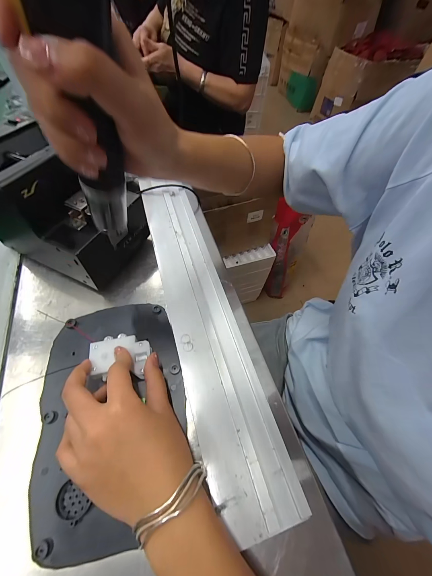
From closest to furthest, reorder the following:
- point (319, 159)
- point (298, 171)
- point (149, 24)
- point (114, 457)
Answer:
1. point (114, 457)
2. point (319, 159)
3. point (298, 171)
4. point (149, 24)

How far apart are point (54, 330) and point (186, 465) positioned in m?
0.22

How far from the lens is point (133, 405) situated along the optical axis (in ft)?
0.61

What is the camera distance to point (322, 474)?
1.136 ft

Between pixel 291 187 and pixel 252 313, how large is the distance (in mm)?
943

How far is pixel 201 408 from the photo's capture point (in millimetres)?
241

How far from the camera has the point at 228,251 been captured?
0.96 meters

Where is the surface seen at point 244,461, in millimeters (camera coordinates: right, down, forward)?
(26, 157, 215)

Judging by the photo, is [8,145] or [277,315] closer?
[8,145]

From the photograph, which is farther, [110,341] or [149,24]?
[149,24]

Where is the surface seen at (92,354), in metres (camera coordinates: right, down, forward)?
(-0.133, 0.072, 0.257)

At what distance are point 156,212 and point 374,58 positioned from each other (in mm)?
2642

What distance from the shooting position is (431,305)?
173 mm

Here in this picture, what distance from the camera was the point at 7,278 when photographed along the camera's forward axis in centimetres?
34.0

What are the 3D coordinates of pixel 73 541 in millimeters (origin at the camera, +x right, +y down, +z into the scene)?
(-117, 208, 194)

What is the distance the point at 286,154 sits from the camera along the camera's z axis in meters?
0.30

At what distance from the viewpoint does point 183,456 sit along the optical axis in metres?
0.19

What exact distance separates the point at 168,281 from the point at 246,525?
269 mm

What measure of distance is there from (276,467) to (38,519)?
20.8cm

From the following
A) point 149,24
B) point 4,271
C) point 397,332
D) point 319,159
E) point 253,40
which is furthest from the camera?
point 149,24

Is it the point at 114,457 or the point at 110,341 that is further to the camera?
the point at 110,341

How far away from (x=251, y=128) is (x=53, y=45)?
199.0cm

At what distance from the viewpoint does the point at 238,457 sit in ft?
0.71
